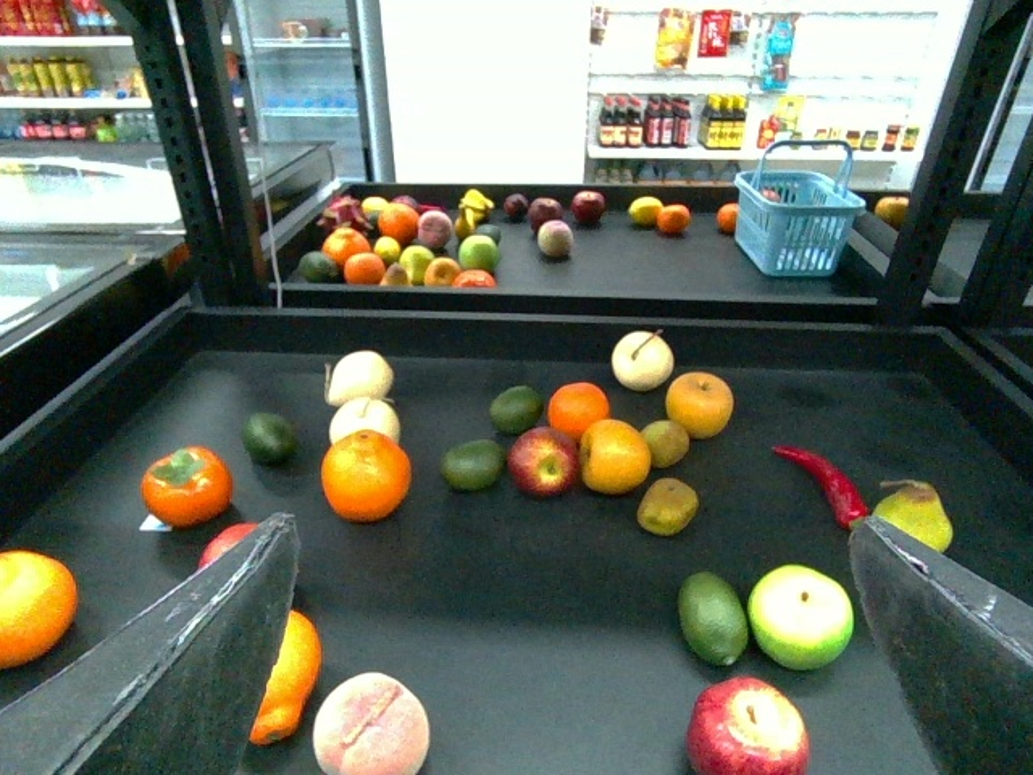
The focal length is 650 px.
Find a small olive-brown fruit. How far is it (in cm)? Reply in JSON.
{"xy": [665, 443], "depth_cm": 76.2}
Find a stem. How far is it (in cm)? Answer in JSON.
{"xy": [649, 344], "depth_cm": 92.1}
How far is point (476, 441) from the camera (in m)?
0.778
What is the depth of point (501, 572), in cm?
65.3
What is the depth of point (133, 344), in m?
0.937
